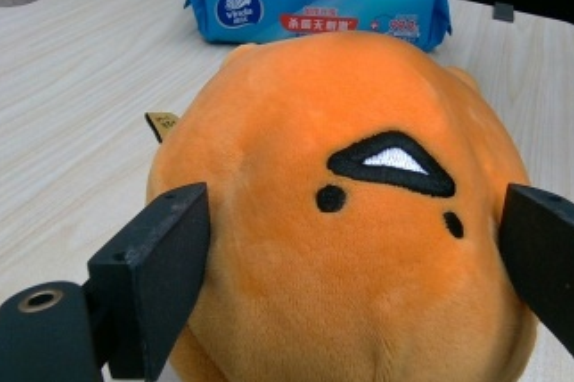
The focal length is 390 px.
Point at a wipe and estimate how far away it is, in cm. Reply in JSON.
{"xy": [266, 4], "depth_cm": 29.0}
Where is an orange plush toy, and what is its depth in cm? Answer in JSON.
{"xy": [343, 140], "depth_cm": 8.6}
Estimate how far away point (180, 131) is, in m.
0.103
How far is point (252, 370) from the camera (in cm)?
8.0
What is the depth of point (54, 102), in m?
0.248
